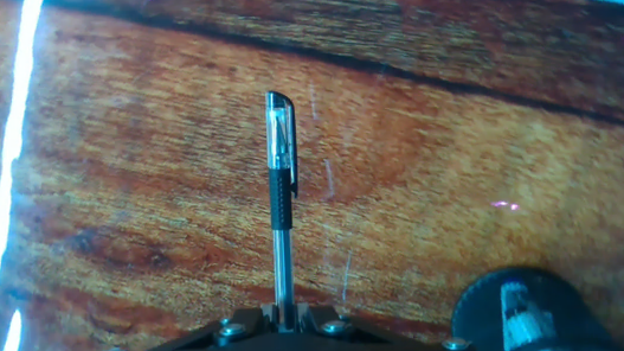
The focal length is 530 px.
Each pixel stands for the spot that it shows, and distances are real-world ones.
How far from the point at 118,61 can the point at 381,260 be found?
216 mm

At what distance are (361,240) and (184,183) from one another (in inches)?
4.92

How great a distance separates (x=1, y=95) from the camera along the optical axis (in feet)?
1.181

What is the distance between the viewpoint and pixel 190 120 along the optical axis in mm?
349

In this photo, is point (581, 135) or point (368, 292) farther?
point (368, 292)

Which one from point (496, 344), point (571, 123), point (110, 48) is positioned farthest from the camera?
point (110, 48)

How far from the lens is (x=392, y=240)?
35.0cm

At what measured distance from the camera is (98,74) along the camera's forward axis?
13.73 inches

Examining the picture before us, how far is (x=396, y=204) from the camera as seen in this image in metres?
0.344

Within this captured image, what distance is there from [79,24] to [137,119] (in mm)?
71

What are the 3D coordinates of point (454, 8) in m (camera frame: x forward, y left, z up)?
(0.315, -0.083, 0.097)

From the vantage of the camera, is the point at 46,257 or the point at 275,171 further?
the point at 46,257

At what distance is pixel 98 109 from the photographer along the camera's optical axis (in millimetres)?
354

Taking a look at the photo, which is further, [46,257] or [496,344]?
[46,257]

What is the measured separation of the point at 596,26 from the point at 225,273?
0.275 metres

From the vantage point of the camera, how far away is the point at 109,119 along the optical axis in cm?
35.5

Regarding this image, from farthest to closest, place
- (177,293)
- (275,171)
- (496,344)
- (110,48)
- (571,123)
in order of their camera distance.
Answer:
(177,293)
(110,48)
(571,123)
(496,344)
(275,171)

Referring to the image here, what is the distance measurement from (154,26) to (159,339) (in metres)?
0.220

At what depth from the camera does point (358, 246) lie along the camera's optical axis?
0.354 m

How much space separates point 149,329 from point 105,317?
0.111 ft

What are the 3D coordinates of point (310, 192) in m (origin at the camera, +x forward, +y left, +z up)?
(0.350, 0.001, -0.011)

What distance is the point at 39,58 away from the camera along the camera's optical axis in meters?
0.351

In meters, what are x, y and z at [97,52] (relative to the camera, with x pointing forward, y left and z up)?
(0.346, 0.140, 0.080)
